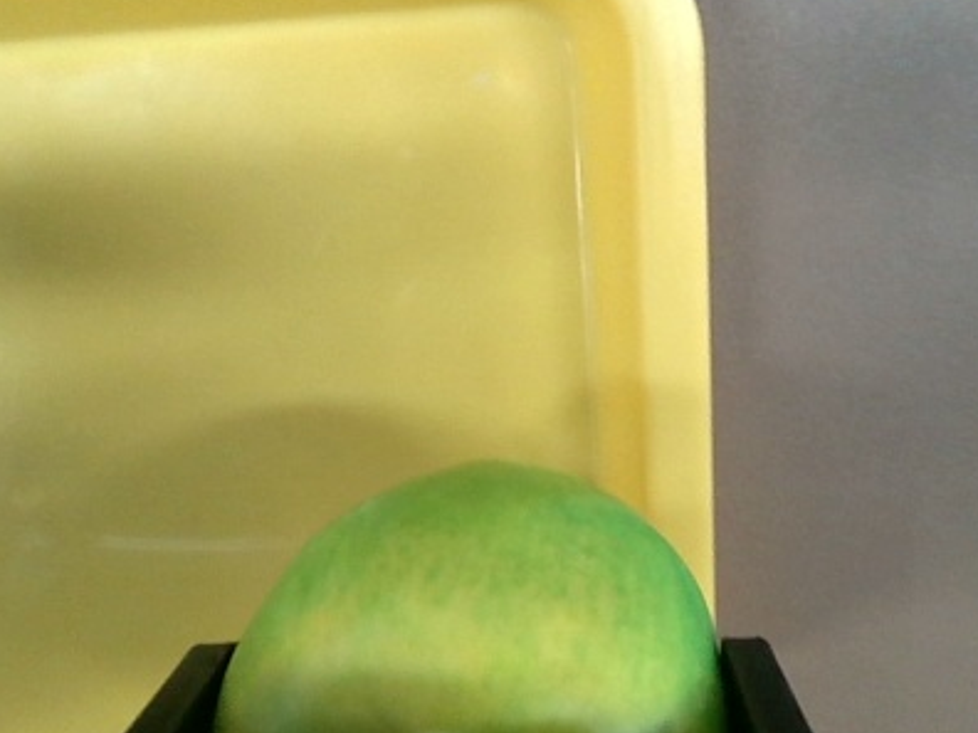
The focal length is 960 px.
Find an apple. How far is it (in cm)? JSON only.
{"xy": [470, 714], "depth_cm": 12.2}
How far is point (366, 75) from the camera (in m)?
0.208
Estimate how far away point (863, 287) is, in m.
0.227
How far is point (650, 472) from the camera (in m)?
0.205
